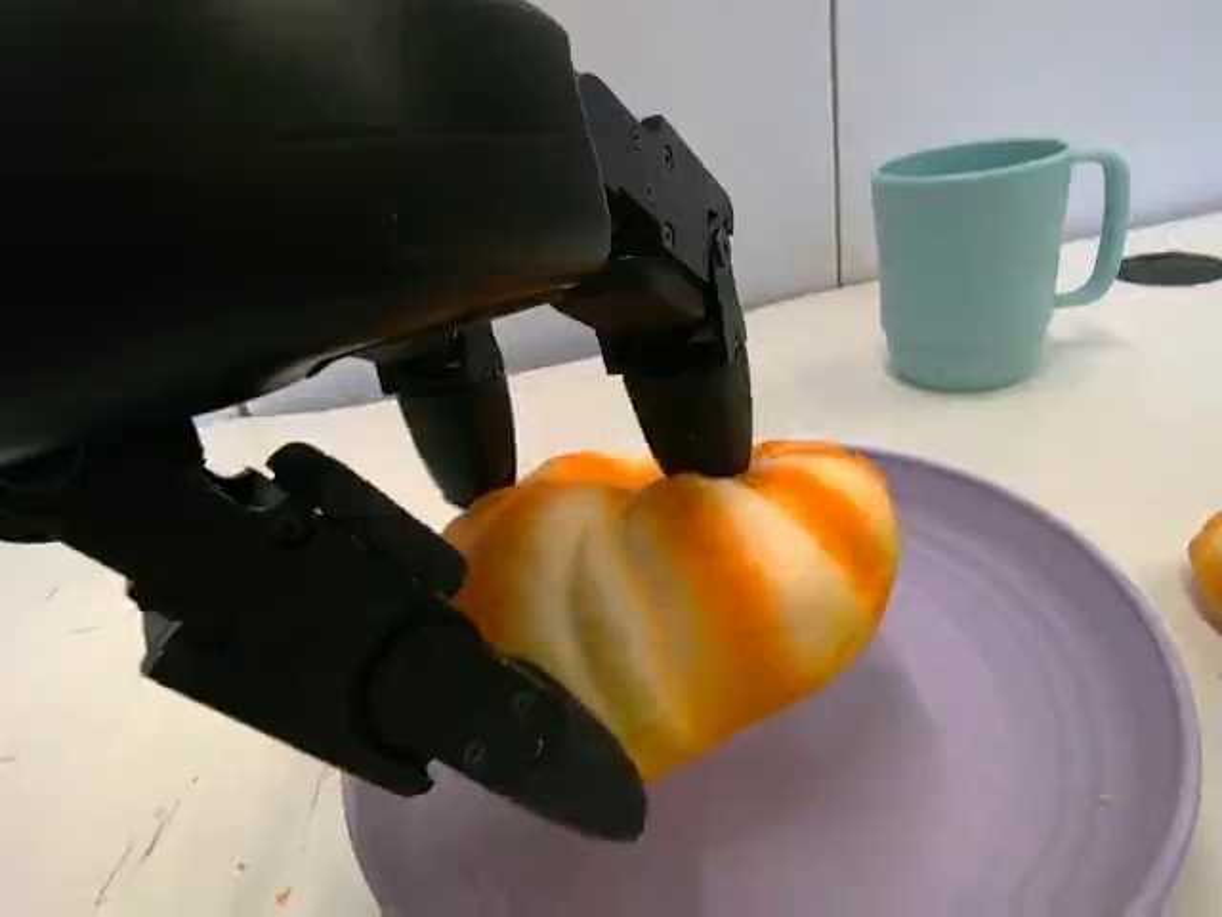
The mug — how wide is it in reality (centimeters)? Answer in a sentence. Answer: To grasp the mug, the gripper must open about 11.4 centimeters.
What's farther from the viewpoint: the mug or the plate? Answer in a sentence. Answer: Of the two, the mug and the plate, the farther is the mug.
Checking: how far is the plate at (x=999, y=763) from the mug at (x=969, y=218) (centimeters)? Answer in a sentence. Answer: The distance of the plate at (x=999, y=763) from the mug at (x=969, y=218) is about 23.9 centimeters.
